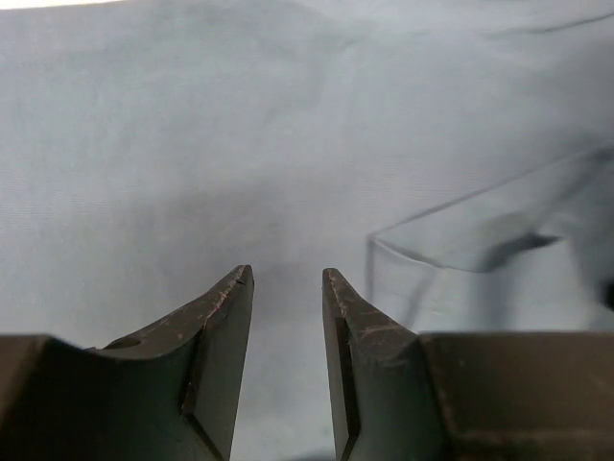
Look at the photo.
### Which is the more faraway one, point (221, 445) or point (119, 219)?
point (119, 219)

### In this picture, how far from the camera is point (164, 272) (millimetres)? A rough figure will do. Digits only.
188

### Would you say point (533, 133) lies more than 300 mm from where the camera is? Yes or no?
No

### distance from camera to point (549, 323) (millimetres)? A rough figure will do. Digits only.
207

